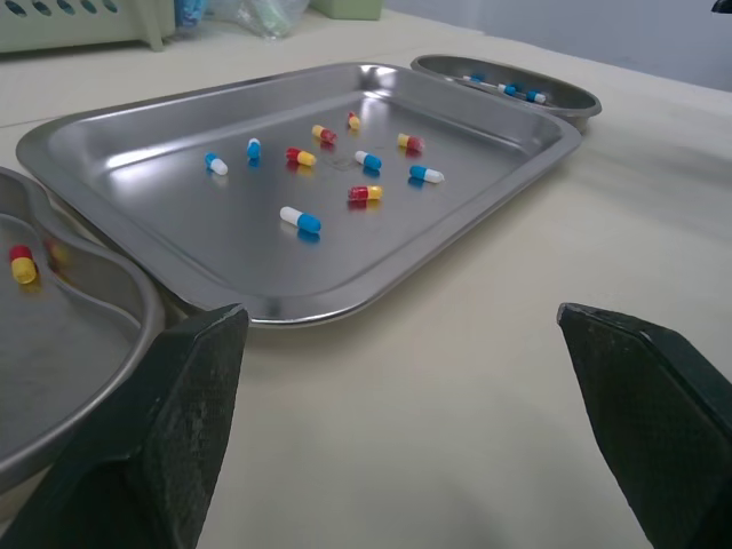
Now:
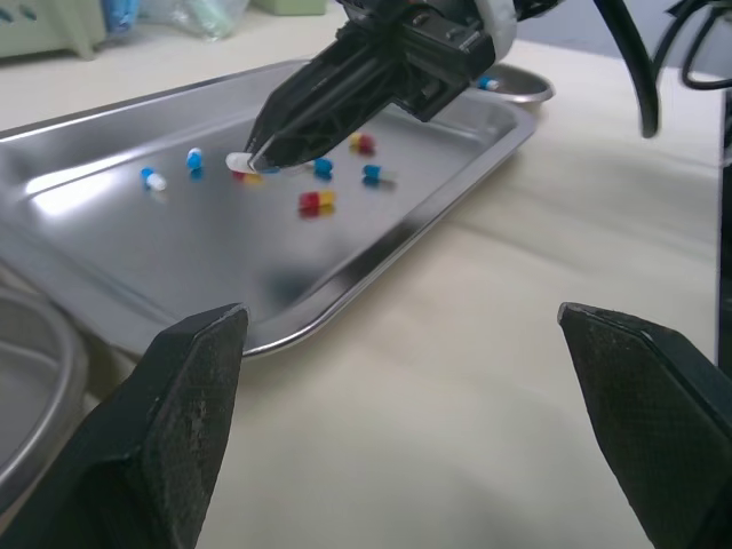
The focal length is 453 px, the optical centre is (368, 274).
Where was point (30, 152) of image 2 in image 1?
[110, 131]
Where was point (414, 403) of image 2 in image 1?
[446, 382]
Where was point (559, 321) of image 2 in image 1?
on the gripper
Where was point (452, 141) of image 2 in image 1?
[496, 149]
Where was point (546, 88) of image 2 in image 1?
[592, 104]
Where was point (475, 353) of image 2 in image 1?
[506, 345]
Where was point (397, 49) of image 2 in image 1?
moved
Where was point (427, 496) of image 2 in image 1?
[453, 463]
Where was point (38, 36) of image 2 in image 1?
[117, 27]
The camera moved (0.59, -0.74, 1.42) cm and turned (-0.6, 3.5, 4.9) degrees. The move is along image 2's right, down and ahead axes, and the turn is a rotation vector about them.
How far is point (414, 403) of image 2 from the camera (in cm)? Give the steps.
Match in image 1: (446, 382)
Lens distortion: small
Corrected for the turn = (446, 382) rotated by (0.6, -3.5, -4.9) degrees = (426, 370)
Disparity in y = 370 - 403 = -33 px
Pixels from centre = 370 - 274 = 96 px
Depth = (focal length * move down - pixels from centre * move ahead) / disparity = (453 * (-0.74) - 96 * 1.42) / (-33) = (-335.22 - 136.32) / (-33) = -471.54 / (-33) = 14.3 cm
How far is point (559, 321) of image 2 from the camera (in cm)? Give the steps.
Match in image 1: it moves with the camera, so can't triangulate
Depth: about 10.3 cm
